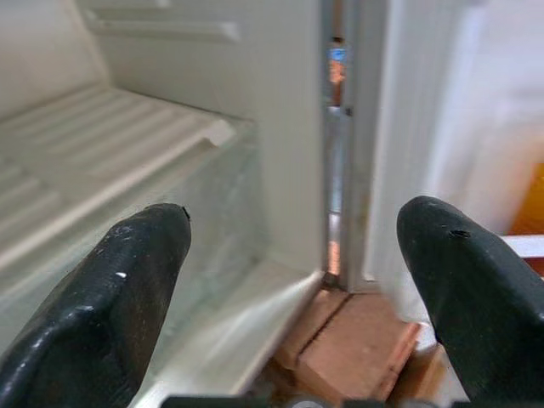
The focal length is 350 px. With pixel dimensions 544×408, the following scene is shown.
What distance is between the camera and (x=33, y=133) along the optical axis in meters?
0.373

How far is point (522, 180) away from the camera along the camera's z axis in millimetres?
327

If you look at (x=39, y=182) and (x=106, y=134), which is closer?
(x=39, y=182)

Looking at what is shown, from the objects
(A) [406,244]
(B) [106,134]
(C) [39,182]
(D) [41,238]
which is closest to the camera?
(A) [406,244]

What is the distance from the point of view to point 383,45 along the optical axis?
262 mm

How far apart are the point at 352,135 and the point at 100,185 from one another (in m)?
0.223

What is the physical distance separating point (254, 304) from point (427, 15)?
0.361 metres

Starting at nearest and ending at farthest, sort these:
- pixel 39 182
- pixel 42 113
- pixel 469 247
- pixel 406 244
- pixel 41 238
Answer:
pixel 469 247
pixel 406 244
pixel 41 238
pixel 39 182
pixel 42 113

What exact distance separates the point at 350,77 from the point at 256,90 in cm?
10.1

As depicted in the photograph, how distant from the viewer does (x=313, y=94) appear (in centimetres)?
32.1

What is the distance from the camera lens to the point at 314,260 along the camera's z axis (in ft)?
1.558

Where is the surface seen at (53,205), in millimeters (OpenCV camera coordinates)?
(-161, 2, 254)

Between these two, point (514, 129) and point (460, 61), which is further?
point (514, 129)

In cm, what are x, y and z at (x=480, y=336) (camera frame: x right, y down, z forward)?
(4.1, 2.6, 6.7)

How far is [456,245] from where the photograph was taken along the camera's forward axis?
0.073 m

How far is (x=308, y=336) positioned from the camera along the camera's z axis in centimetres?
46.4

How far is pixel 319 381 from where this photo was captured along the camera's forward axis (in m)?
0.439

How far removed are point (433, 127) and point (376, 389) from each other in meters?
0.344

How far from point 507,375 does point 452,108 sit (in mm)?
194

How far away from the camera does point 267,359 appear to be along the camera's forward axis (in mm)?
410

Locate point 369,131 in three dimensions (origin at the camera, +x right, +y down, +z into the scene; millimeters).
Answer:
(87, -65, 315)

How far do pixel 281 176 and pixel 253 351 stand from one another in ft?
0.679
